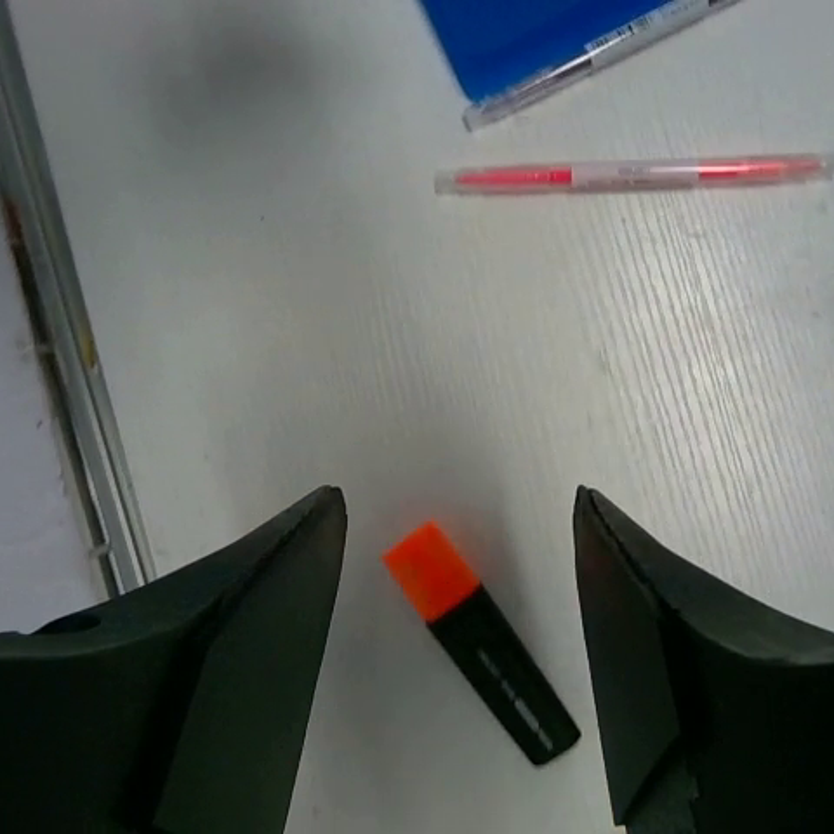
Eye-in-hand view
A string stretched from the glossy blue plastic folder at 515,51 to the orange cap at 426,563 would measure 203 mm.
The range from the camera to the orange cap at 426,563 is 266 mm.
The real width of the orange cap at 426,563 is roughly 27 mm.
